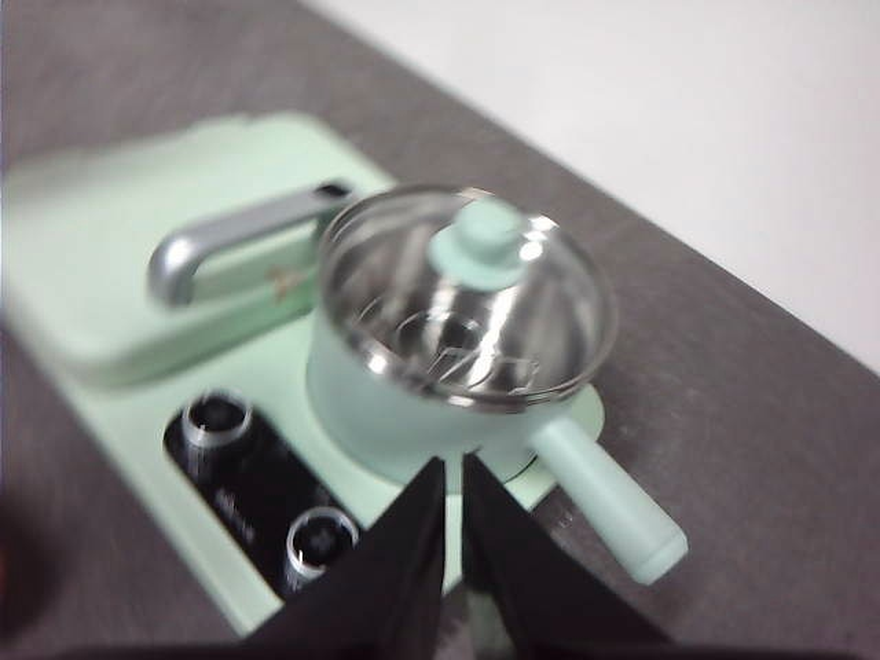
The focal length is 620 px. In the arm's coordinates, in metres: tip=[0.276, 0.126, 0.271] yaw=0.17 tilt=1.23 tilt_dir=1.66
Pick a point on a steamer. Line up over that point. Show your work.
Steamer: pixel (400, 400)
Going straight down, the gripper lands: below the picture
Offset right in the picture: about 0.002 m
Offset up in the picture: about 0.120 m
Picture right, in the arm's axes = (cos(yaw), sin(yaw)) = (cos(0.17), sin(0.17)) = (0.986, 0.169)
Picture up, in the arm's axes = (-sin(yaw), cos(yaw)) = (-0.169, 0.986)
Move = offset right * picture right + offset up * picture up = 0.002 * (0.986, 0.169) + 0.120 * (-0.169, 0.986) = (-0.018, 0.119) m
New position = tip + move = (0.276, 0.126) + (-0.018, 0.119) = (0.258, 0.245) m
Distance to move = sqrt((-0.018)^2 + 0.119^2) = 0.120 m
Already lined up (within 0.02 m)? 0.120 >= 0.02, so no
